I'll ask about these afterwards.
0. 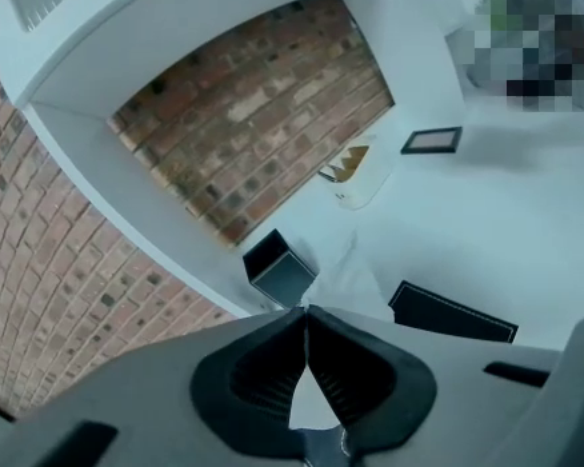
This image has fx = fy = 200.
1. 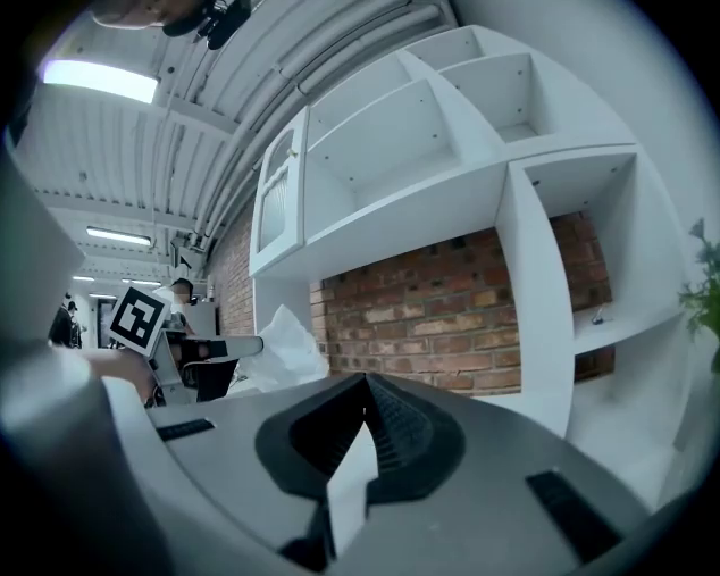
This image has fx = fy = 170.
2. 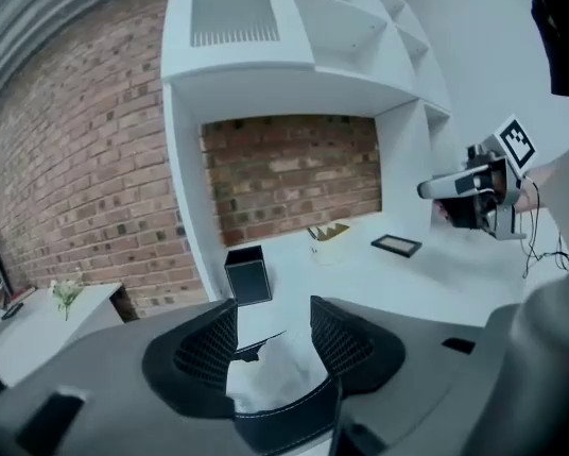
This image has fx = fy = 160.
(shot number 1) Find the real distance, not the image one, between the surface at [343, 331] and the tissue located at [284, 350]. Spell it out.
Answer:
four hundred seventy-seven millimetres
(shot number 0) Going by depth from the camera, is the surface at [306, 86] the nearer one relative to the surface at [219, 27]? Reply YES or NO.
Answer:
NO
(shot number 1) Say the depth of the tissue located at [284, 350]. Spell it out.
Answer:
two hundred fourteen millimetres
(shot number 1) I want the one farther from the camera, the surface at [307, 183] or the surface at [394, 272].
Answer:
the surface at [394, 272]
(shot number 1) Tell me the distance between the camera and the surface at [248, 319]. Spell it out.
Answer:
one thousand two hundred ninety-five millimetres
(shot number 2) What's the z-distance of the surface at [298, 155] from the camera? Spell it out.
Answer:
five hundred eighty-one millimetres
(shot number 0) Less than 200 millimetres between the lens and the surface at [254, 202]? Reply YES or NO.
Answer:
NO
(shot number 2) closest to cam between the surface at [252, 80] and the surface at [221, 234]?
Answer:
the surface at [252, 80]
